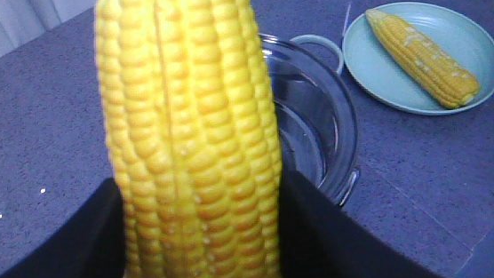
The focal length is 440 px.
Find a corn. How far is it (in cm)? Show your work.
Location: (429, 65)
Endpoints: (369, 10), (469, 100)
Size in pixels = sqrt((469 - 369)^2 + (100 - 10)^2) = 135 px
Actual size ≈ 18.3 cm
Distance from the camera = focal length * actual size / size in pixels = 440 * 18.3 / 135 = 59.6 cm
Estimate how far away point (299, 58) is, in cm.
46.6
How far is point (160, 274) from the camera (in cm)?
7.4
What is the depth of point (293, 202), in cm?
9.8
